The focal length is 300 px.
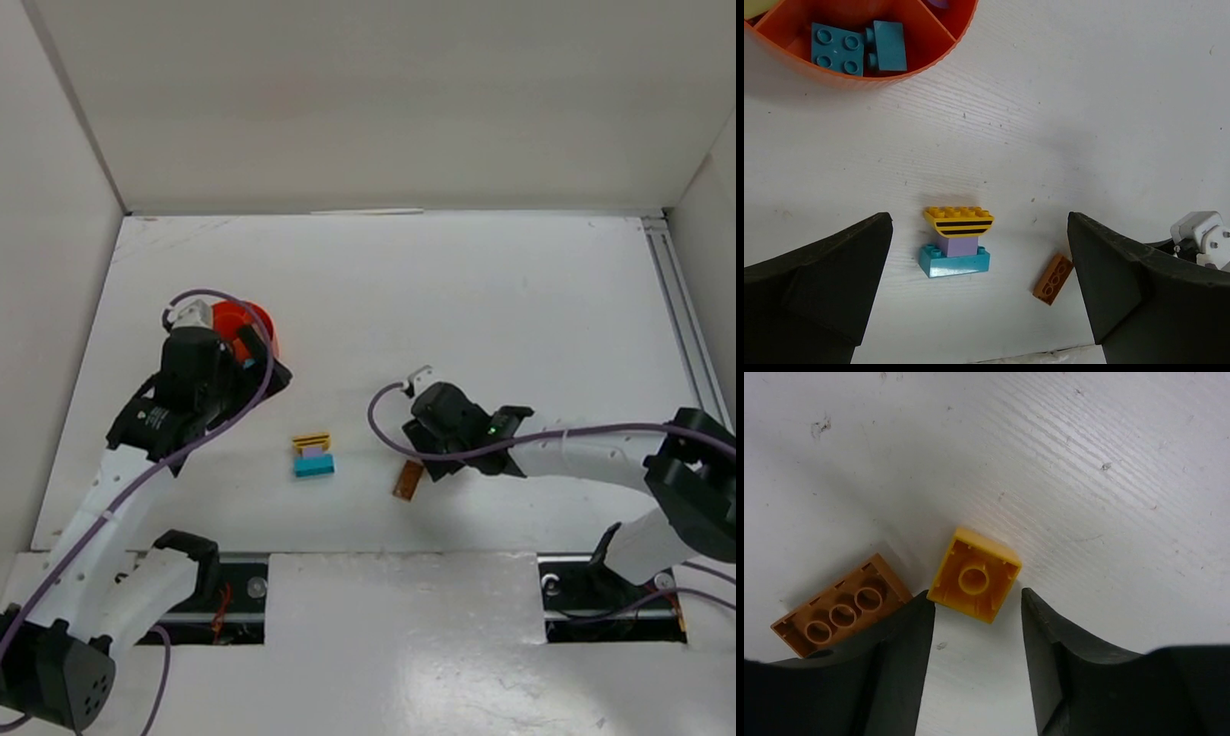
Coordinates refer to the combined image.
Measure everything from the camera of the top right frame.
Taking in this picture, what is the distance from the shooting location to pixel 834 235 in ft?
0.360

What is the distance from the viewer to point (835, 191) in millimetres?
251

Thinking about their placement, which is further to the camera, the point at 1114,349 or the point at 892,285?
the point at 892,285

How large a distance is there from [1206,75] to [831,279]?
62.2cm

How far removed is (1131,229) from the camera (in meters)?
0.465

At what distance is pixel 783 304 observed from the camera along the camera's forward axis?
0.074m

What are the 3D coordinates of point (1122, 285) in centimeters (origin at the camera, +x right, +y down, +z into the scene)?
(4.0, 3.0, 9.0)

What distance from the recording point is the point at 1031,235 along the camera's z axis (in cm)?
36.6

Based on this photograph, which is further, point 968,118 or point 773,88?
point 968,118

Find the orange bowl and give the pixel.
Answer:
(896, 71)

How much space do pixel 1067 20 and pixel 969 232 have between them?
26.5cm

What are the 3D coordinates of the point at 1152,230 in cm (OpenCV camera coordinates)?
(27.5, 7.4, 49.5)

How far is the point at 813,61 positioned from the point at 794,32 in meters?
0.020

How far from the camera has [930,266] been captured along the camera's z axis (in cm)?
27.2

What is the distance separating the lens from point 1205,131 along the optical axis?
0.528m

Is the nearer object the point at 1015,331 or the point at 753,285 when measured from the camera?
the point at 753,285

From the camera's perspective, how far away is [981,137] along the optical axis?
0.310m

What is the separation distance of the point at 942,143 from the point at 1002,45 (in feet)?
0.395
